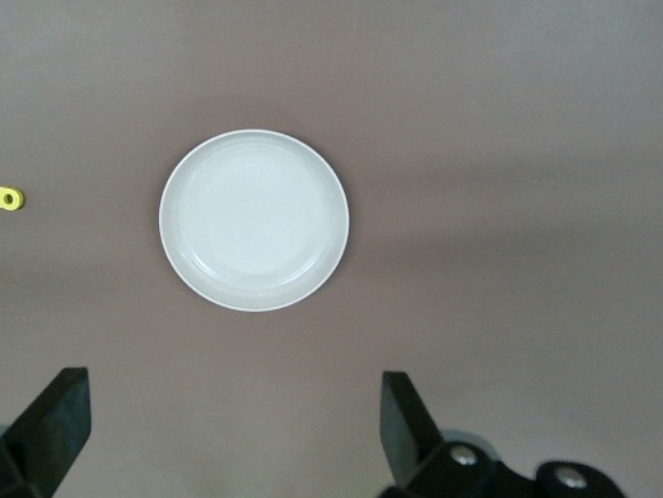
Measured along the approach axis, the fingertips are short of the plate at pixel (253, 214) by 0.377 m.
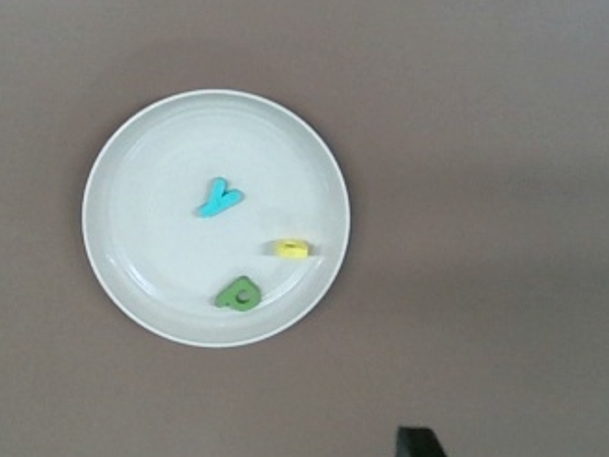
Measured along the approach axis, the fingertips are short of the plate at pixel (215, 176) by 0.388 m.
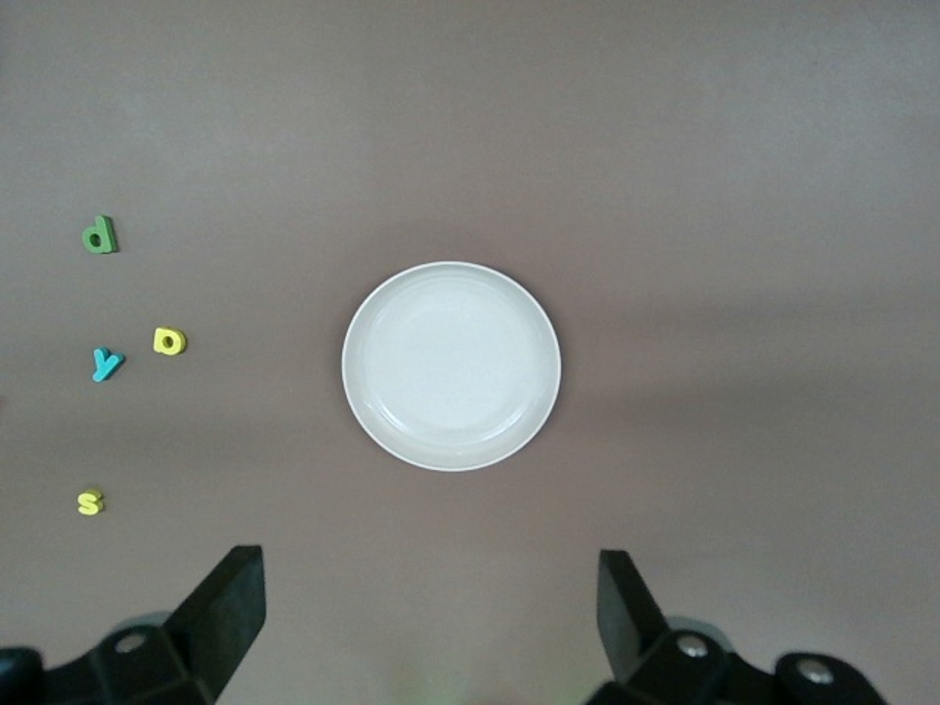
Measured along the approach axis, the fingertips are short of the plate at pixel (451, 356) by 0.373 m.
